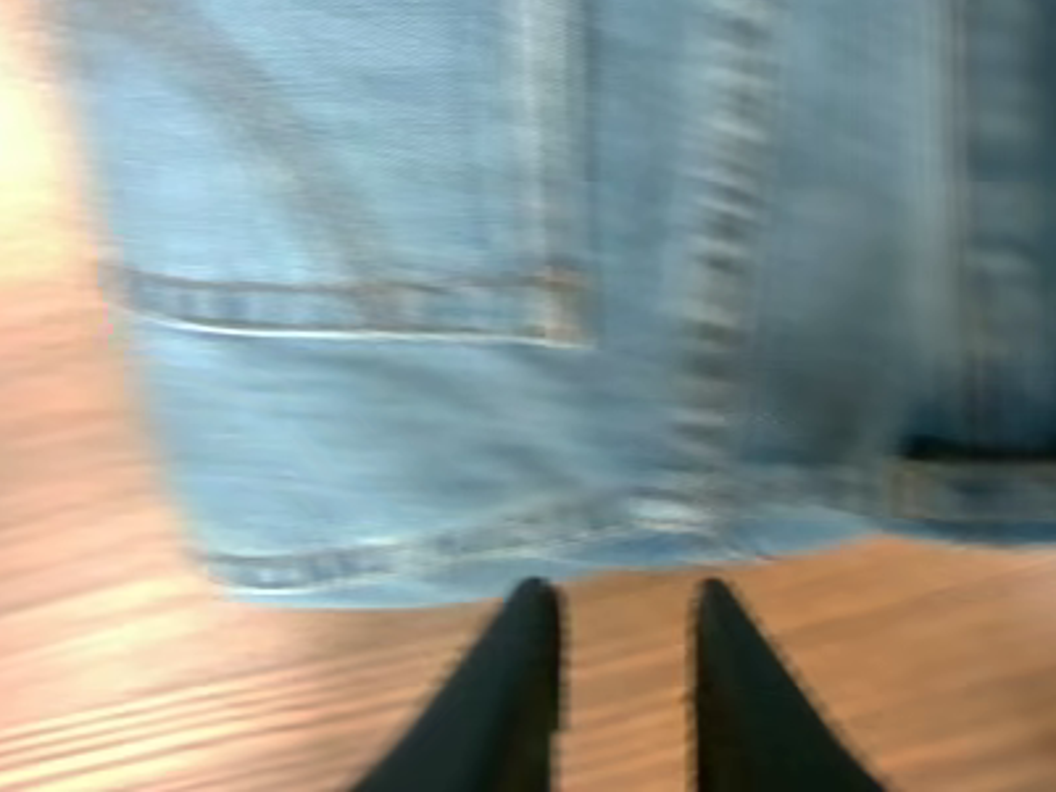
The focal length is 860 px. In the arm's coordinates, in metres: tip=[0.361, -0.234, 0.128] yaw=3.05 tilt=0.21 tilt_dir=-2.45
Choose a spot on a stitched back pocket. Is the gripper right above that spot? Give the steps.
Stitched back pocket: pixel (322, 6)
Spot straight below the gripper: (550, 290)
Offset right in the image: about -0.051 m
Offset up in the image: about 0.070 m
Image right, in the arm's axes = (cos(yaw), sin(yaw)) = (cos(3.05), sin(3.05)) = (-0.996, 0.091)
Image up, in the arm's axes = (-sin(yaw), cos(yaw)) = (-0.091, -0.996)
Move = offset right * image right + offset up * image up = -0.051 * (-0.996, 0.091) + 0.070 * (-0.091, -0.996) = (0.044, -0.074) m
Goal = tip + move = (0.361, -0.234) + (0.044, -0.074) = (0.405, -0.308) m
Length of the move = sqrt(0.044^2 + (-0.074)^2) = 0.086 m
Lined up (within 0.02 m)? 0.086 >= 0.02, so no
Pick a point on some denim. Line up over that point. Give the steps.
Denim: pixel (609, 138)
Spot straight below the gripper: (550, 290)
Offset right in the image: about 0.015 m
Offset up in the image: about 0.040 m
Image right, in the arm's axes = (cos(yaw), sin(yaw)) = (cos(3.05), sin(3.05)) = (-0.996, 0.091)
Image up, in the arm's axes = (-sin(yaw), cos(yaw)) = (-0.091, -0.996)
Move = offset right * image right + offset up * image up = 0.015 * (-0.996, 0.091) + 0.040 * (-0.091, -0.996) = (-0.019, -0.038) m
Goal = tip + move = (0.361, -0.234) + (-0.019, -0.038) = (0.342, -0.272) m
Length of the move = sqrt((-0.019)^2 + (-0.038)^2) = 0.042 m
Lined up to begin with (within 0.02 m)? 0.042 >= 0.02, so no
